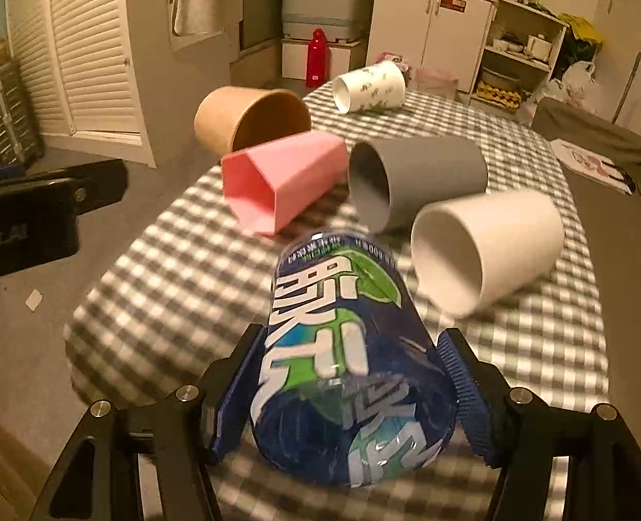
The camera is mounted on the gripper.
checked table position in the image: (159, 283)
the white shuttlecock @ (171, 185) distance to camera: no white shuttlecock visible
